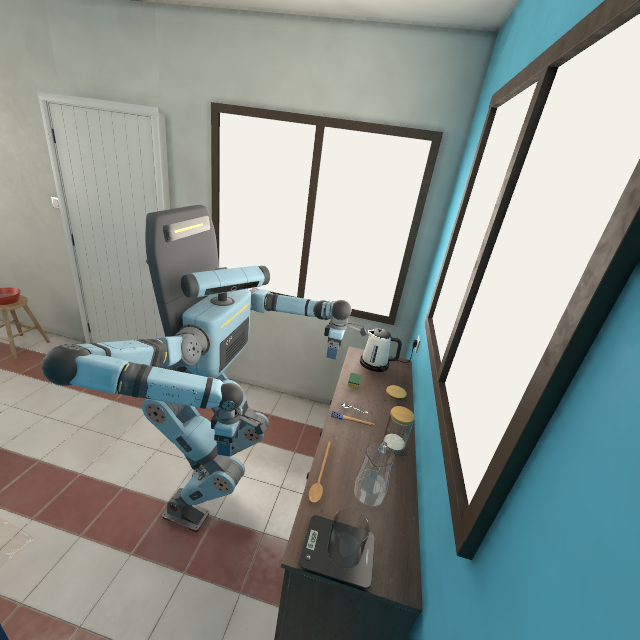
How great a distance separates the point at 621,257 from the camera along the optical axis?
1.433 feet

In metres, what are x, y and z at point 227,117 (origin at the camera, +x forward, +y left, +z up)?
(2.177, 0.598, 1.310)

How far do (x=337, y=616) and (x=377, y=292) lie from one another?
5.916ft

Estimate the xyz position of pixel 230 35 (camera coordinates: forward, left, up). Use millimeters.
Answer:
(1999, 531, 1689)

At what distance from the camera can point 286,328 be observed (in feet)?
8.910

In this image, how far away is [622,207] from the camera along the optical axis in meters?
0.443

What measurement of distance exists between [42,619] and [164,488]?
2.278 ft

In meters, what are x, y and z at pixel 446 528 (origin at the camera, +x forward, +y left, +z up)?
(0.910, -0.342, -0.564)

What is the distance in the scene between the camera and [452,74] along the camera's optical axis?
6.039 ft

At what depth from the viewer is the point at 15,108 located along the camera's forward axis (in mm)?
2482

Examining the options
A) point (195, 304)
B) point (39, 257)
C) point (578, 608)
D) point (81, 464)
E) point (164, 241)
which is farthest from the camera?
point (39, 257)

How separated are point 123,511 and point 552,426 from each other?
2.172 metres

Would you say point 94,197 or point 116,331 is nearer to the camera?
point 94,197

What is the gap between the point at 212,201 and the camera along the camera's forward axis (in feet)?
7.871

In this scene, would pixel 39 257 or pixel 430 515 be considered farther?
pixel 39 257

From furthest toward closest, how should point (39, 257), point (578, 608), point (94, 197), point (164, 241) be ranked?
1. point (39, 257)
2. point (94, 197)
3. point (164, 241)
4. point (578, 608)

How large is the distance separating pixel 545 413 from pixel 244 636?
1.678m

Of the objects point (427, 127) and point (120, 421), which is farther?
point (120, 421)

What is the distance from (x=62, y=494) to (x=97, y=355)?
65.09 inches

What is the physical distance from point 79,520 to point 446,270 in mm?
2320

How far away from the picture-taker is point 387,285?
2.384 meters

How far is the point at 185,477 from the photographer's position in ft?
6.922

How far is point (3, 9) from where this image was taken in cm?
222.5
